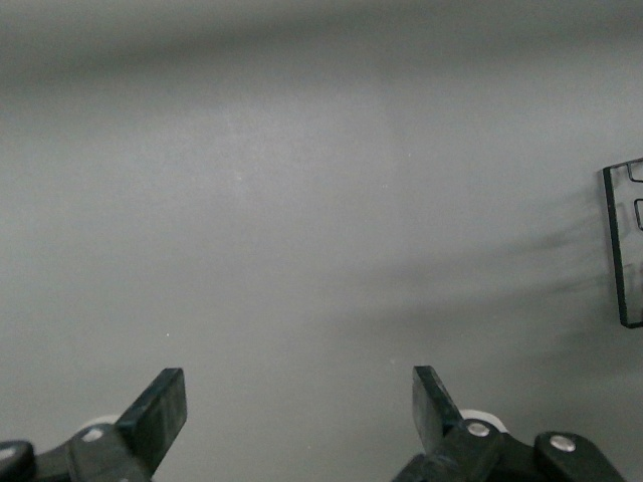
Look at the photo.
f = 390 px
Of point column 487, row 459 and point column 84, row 315, the shallower in depth is point column 487, row 459.
From where the picture was taken, point column 543, row 91 is about 50.8 centimetres away.
The black cup holder at column 627, row 246 lies at a distance from point column 259, row 321 of about 52.3 centimetres.
The distance from the camera to the black cup holder at column 627, row 246 is 53.1 centimetres.
The picture puts point column 259, row 321 at a depth of 56.2 centimetres.
Relative to the camera, point column 131, row 303 sits at a depth of 56.5 centimetres.
